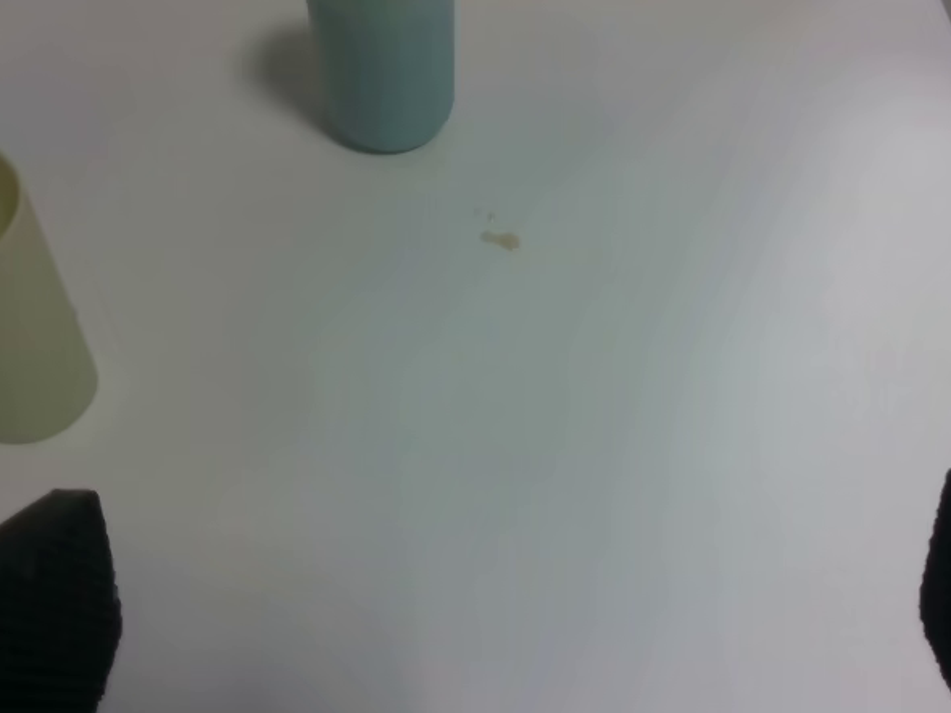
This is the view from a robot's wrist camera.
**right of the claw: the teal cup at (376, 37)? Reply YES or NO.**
NO

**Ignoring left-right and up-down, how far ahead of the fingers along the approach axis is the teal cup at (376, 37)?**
Around 34.7 cm

